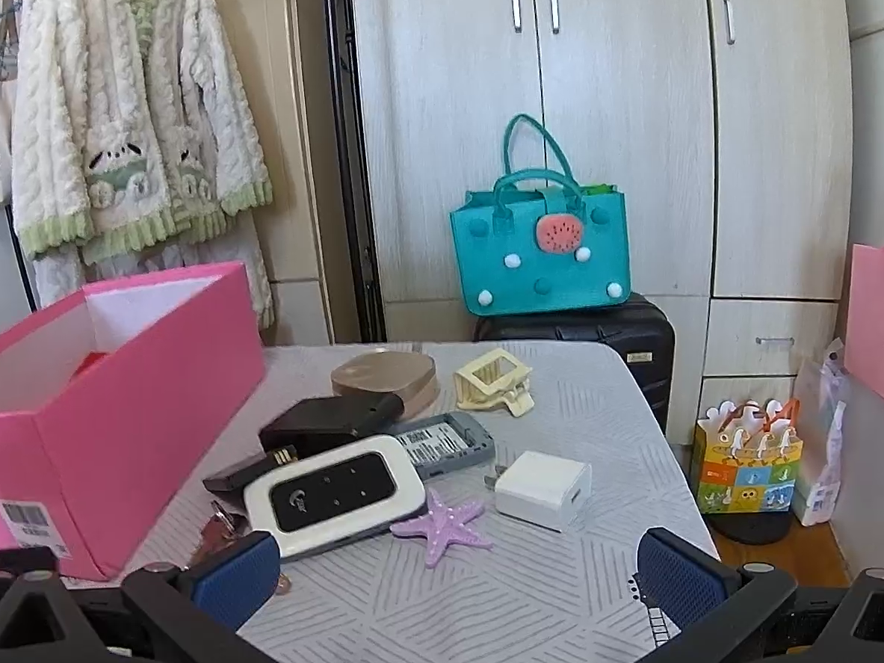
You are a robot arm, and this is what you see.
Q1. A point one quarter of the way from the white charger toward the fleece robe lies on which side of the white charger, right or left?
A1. Left

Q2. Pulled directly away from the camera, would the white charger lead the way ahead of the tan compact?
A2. No

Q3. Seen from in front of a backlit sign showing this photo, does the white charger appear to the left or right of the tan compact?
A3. Right

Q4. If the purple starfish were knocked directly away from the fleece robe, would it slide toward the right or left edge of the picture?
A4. Right

